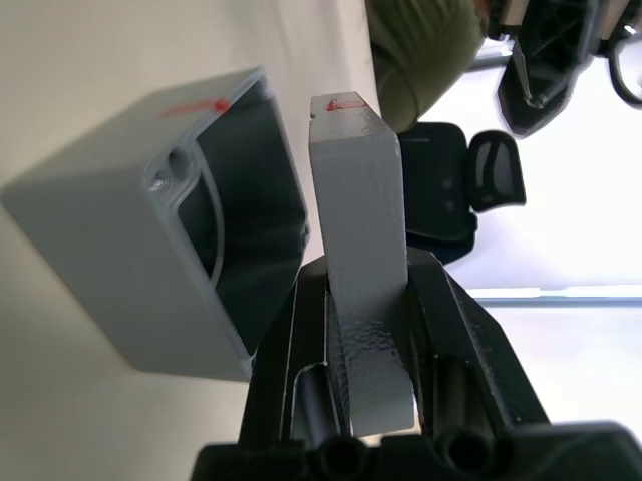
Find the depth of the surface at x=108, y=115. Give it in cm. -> Roughly 12.1 centimetres from the viewpoint.
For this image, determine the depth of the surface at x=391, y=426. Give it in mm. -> About 92 millimetres from the camera.
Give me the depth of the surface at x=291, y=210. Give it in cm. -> The camera is 15.5 centimetres from the surface at x=291, y=210.
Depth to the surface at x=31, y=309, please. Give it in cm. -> Its depth is about 9.4 centimetres.
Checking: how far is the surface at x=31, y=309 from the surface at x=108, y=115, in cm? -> Close to 6.2 centimetres.
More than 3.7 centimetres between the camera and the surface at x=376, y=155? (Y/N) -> Y
